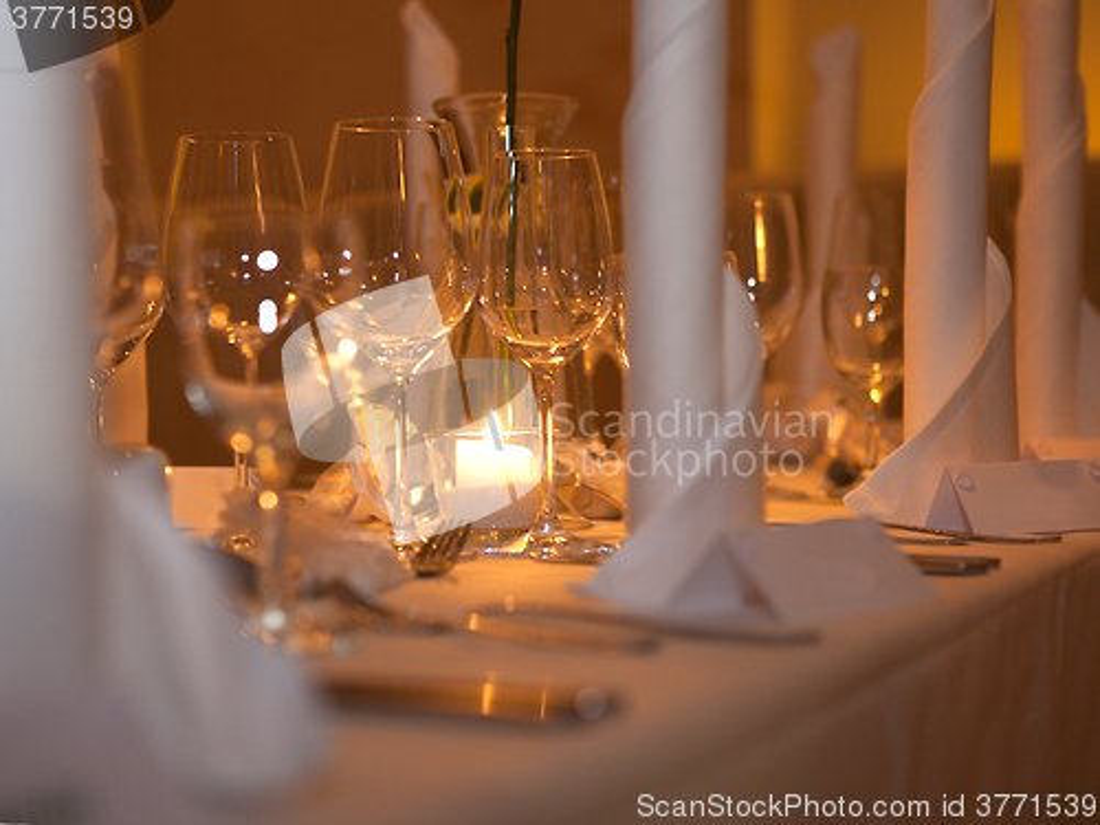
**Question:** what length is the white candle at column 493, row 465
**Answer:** I'd say 45 millimetres.

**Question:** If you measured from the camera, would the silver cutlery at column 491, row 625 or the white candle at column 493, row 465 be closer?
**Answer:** Should be the silver cutlery.

